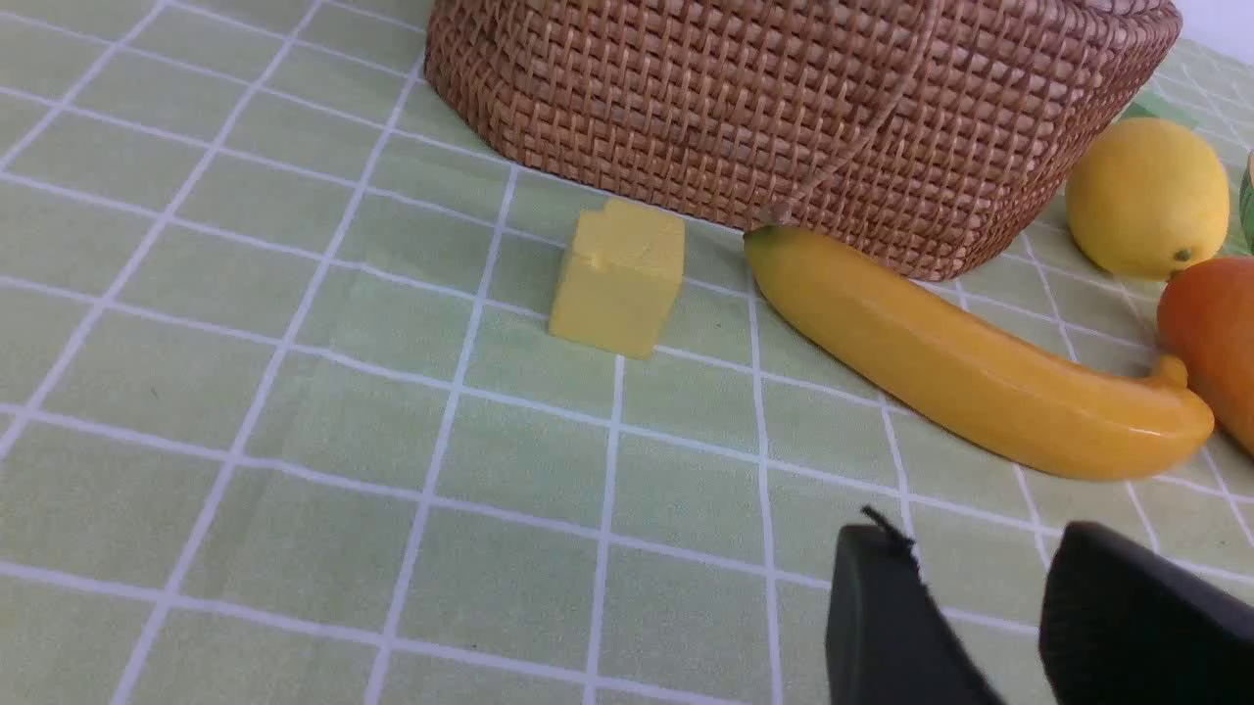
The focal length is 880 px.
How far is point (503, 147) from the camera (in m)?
0.33
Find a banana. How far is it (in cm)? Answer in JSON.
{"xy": [981, 373], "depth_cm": 28.3}
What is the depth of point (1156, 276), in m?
0.40
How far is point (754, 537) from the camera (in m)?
0.25
